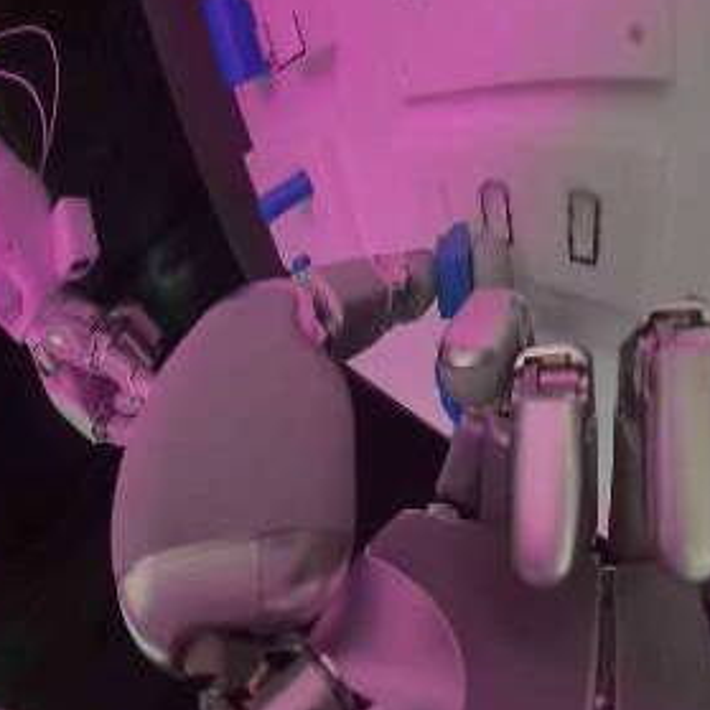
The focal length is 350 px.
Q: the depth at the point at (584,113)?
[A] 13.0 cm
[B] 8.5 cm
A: [B]
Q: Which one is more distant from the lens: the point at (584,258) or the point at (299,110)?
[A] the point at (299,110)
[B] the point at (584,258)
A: [A]
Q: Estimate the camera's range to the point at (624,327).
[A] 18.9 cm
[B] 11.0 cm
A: [B]
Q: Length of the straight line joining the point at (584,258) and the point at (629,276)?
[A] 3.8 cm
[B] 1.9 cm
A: [B]
